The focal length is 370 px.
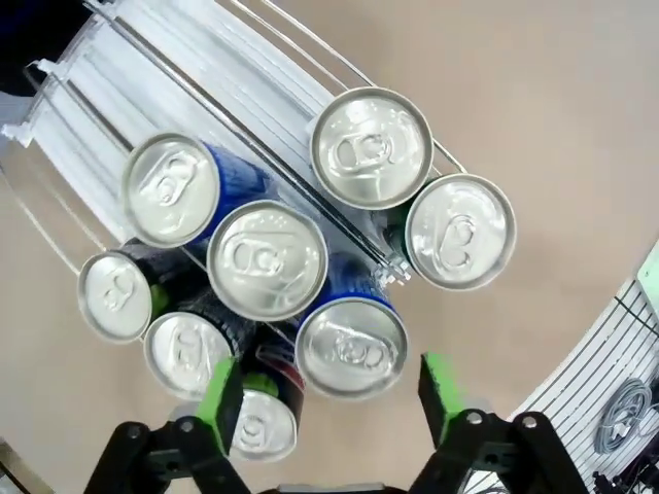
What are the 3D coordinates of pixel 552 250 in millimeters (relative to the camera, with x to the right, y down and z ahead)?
(203, 1, 299)

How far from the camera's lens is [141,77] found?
0.883 ft

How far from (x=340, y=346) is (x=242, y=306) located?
47 millimetres

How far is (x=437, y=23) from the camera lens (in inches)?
10.53

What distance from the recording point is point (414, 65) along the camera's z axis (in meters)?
0.274

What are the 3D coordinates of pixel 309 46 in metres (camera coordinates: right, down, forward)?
(-0.018, -0.165, 0.270)

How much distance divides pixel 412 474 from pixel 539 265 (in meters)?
0.249

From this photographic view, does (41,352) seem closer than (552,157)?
No

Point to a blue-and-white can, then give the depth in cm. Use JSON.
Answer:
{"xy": [350, 349], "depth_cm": 16.2}

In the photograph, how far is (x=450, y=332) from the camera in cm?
31.0

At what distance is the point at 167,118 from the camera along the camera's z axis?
27.5 centimetres

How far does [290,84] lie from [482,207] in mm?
190

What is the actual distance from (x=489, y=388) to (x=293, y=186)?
0.855ft

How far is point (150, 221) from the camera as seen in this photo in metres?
0.155

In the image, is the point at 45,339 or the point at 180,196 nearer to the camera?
the point at 180,196

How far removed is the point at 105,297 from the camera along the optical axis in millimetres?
180

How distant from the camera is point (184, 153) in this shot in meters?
0.151

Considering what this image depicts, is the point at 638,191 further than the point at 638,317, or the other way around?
the point at 638,317
